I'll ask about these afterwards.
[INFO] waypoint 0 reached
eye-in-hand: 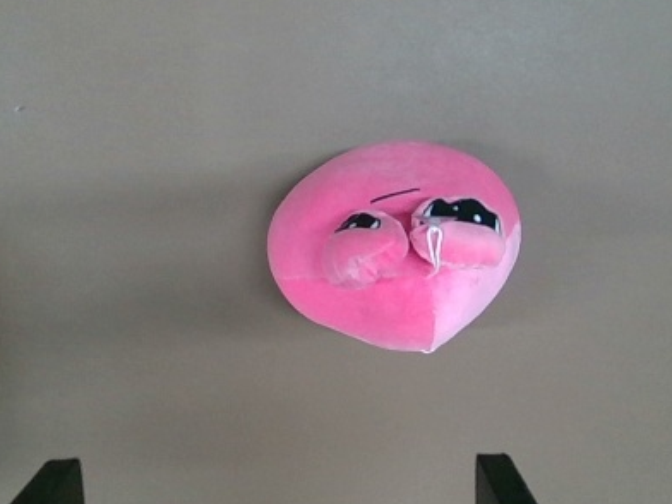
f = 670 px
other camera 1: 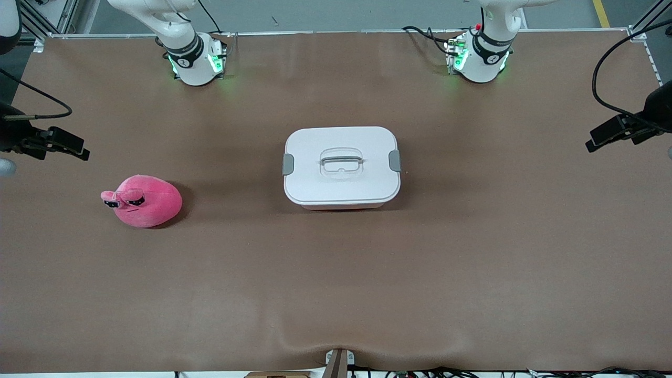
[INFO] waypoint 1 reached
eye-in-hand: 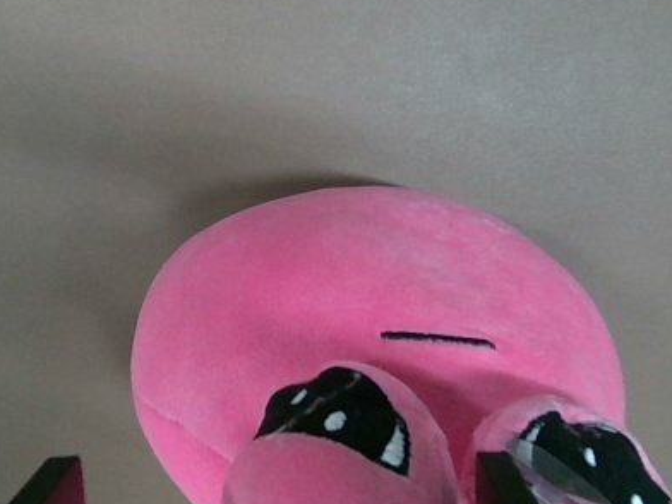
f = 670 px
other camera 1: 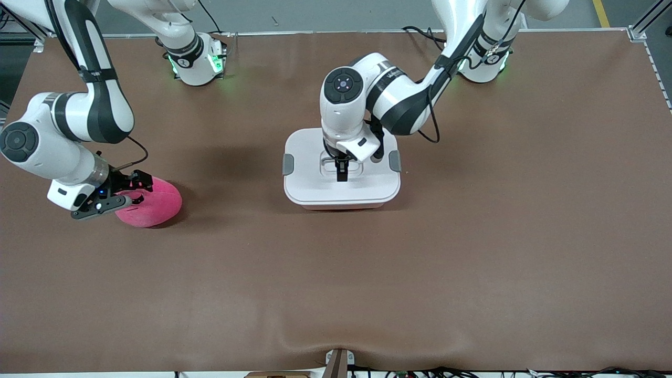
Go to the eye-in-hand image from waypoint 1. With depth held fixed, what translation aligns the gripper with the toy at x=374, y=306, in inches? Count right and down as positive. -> +1.0, -1.2
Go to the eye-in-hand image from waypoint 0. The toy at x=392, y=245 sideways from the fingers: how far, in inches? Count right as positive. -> +2.0
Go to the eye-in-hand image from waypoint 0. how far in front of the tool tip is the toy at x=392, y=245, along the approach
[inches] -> 8.5
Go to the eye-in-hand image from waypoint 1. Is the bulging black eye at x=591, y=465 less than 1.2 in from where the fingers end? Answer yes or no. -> No.
